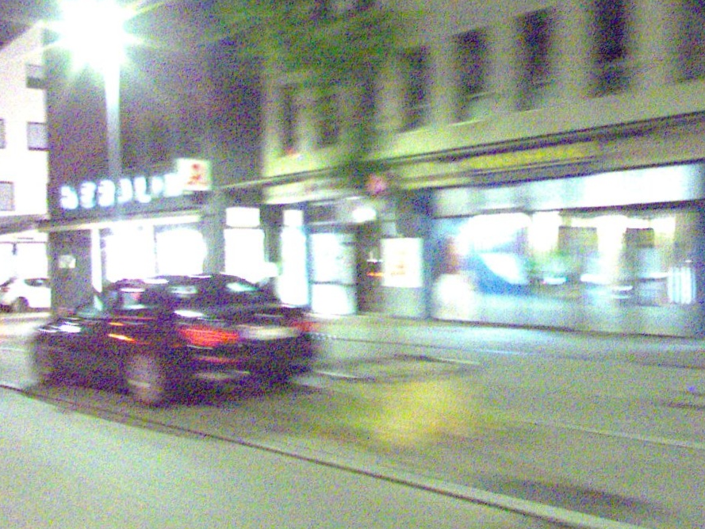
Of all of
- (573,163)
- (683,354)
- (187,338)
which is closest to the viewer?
(187,338)

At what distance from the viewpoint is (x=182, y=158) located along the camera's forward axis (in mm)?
23346

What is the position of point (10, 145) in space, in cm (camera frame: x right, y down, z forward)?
(-1602, -554, 4125)

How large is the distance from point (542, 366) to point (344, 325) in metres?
9.81

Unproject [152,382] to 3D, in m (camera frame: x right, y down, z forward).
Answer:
(-2.03, 1.20, 8.73)

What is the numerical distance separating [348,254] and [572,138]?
28.7 feet

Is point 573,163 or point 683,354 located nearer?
point 683,354

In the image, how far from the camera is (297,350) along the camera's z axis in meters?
9.14

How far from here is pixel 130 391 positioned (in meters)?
9.26

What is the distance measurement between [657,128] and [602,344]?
3767 mm

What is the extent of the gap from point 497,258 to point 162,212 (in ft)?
35.8

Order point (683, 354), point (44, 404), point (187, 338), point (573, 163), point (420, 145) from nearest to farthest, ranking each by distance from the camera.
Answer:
point (187, 338) < point (44, 404) < point (683, 354) < point (573, 163) < point (420, 145)

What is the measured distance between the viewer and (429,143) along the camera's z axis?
17.2m

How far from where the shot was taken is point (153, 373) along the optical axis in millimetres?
8789

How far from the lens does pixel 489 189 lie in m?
14.1

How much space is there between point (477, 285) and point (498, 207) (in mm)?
1685

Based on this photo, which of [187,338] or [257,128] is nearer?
[187,338]

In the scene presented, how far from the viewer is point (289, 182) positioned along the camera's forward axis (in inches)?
752

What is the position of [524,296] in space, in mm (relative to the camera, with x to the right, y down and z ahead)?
(3432, 619, 15409)

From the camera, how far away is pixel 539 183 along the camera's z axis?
43.1 ft

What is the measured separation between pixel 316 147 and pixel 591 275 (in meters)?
8.71

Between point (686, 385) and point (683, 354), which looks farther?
point (683, 354)

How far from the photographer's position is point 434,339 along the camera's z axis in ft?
49.8
